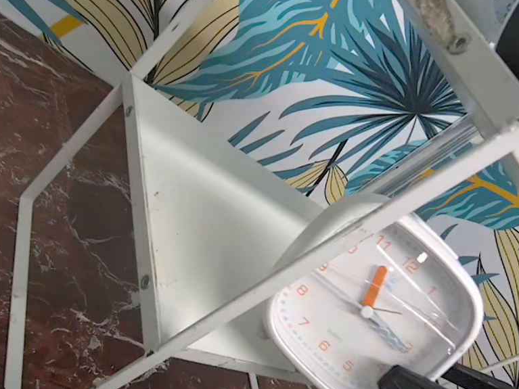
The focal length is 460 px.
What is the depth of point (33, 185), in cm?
40.2
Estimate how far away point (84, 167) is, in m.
0.503
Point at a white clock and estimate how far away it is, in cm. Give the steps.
Position in the image: (383, 309)
Edge pixels: (300, 371), (461, 267)
Size in the image = sqrt((461 - 300)^2 + (371 - 267)^2) = 192 px
Real size ≈ 8.9 cm
Distance = focal length * real size / size in the image = 460 * 8.9 / 192 = 21.3 cm
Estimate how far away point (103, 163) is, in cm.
53.3
